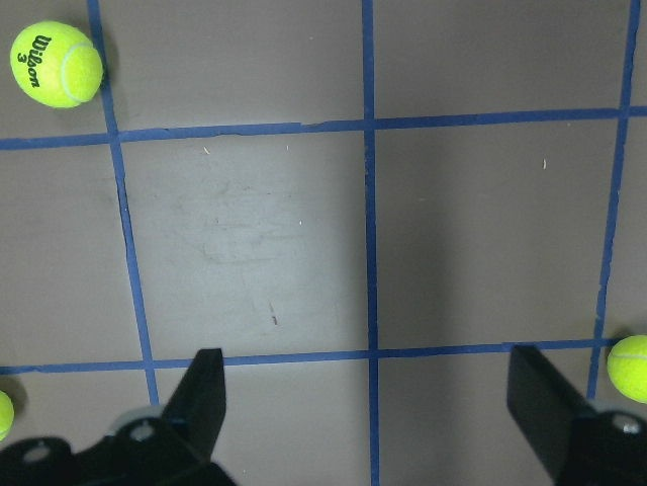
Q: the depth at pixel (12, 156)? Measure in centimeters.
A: 44.5 centimeters
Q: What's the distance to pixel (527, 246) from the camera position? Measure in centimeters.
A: 47.7 centimeters
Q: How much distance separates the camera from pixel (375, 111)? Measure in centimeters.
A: 44.0 centimeters
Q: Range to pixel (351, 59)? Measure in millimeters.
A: 428 millimeters
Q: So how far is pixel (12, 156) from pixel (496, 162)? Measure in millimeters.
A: 460 millimeters
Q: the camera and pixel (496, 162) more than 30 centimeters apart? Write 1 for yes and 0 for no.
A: 1
